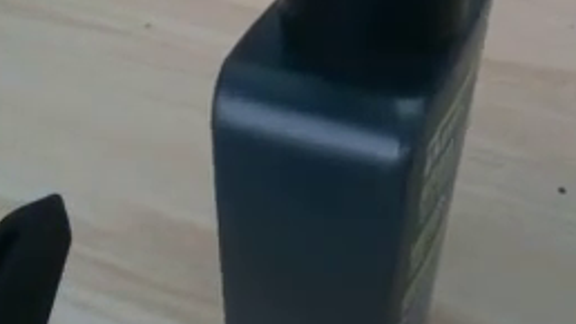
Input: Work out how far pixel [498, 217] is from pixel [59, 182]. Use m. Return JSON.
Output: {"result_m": 0.153}
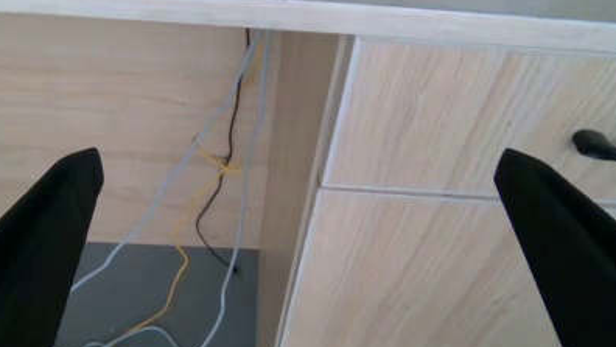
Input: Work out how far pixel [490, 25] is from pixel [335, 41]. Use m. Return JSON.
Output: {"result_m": 0.085}
